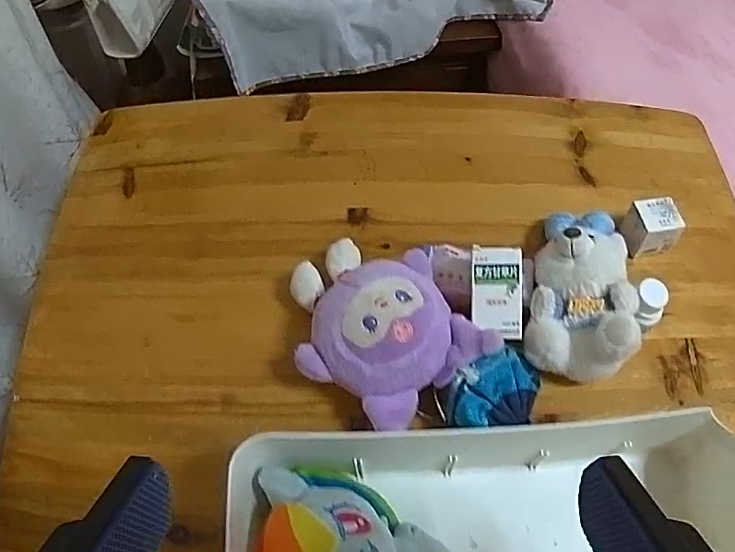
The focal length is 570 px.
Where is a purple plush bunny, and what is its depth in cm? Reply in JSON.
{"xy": [385, 331], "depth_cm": 34.4}
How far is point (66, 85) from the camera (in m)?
0.754
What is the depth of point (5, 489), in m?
0.361
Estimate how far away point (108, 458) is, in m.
0.375
